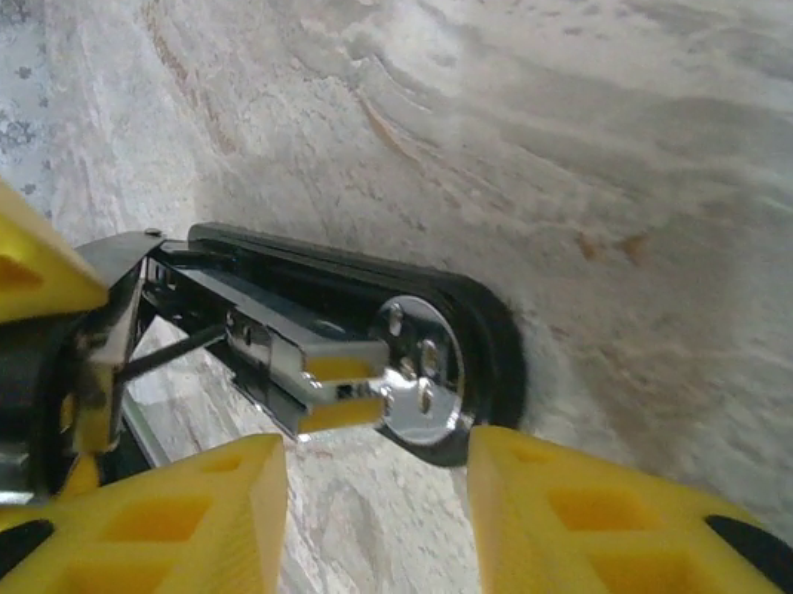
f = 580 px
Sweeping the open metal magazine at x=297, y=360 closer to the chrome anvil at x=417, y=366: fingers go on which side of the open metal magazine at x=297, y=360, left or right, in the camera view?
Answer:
Left
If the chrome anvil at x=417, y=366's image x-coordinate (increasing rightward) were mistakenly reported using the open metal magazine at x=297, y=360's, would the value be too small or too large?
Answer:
Too small
